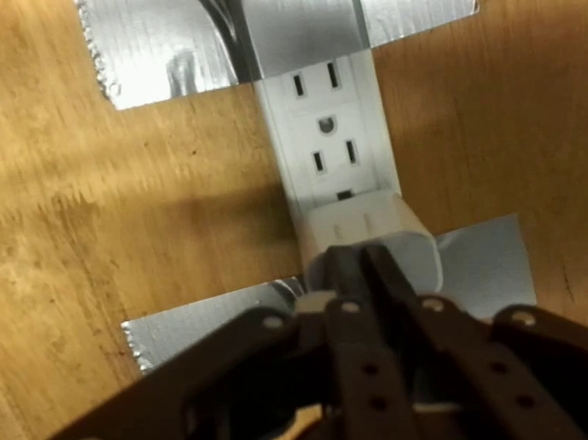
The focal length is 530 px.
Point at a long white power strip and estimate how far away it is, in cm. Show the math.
Pixel: (321, 99)
Opposite edges: (311, 65), (349, 197)
Size in pixels = sqrt((349 - 311)^2 + (197 - 65)^2) = 137 px
True size: about 5.0 cm
Distance = focal length * true size / size in pixels = 530 * 5.0 / 137 = 19.3 cm
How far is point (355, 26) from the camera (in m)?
0.184
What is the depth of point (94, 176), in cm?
22.5
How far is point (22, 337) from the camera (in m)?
0.248
